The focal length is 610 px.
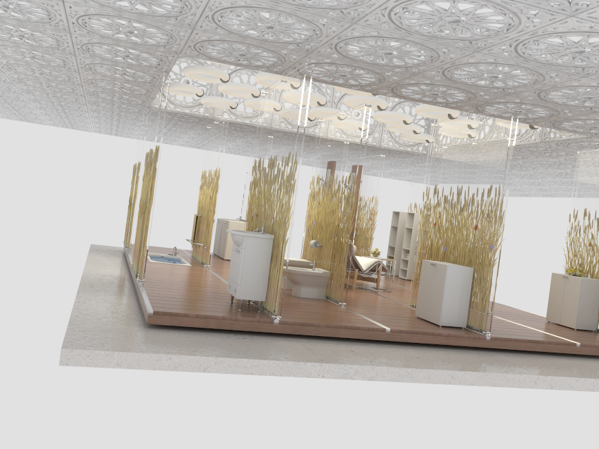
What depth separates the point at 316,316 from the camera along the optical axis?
6750 millimetres

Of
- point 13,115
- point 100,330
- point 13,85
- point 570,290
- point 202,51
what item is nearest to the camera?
point 100,330

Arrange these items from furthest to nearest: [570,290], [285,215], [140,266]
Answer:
1. [570,290]
2. [140,266]
3. [285,215]

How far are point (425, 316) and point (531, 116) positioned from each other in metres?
3.10

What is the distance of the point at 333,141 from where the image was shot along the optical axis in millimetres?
8711

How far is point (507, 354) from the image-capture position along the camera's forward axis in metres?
6.91

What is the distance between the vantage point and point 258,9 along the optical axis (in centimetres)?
525

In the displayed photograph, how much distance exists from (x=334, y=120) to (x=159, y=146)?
259 centimetres

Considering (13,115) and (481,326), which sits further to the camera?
(13,115)

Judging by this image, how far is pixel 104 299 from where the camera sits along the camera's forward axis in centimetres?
701

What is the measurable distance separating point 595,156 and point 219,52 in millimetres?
5743

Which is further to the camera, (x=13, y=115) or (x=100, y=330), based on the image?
(x=13, y=115)

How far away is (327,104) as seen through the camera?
12.9 metres

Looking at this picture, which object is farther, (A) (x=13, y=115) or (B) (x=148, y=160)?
(A) (x=13, y=115)

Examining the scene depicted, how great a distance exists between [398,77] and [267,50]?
61.5 inches

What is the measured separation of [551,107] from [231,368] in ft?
16.8

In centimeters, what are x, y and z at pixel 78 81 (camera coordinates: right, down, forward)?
(-360, -234, 989)

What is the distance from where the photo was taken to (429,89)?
744 centimetres

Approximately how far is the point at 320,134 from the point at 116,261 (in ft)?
14.9

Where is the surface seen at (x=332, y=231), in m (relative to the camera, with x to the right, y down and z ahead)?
(0.45, 0.10, 8.34)

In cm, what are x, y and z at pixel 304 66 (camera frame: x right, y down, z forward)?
(5, -160, 614)

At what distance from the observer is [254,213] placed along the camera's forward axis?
292 inches

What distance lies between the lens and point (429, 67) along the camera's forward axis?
6.40m
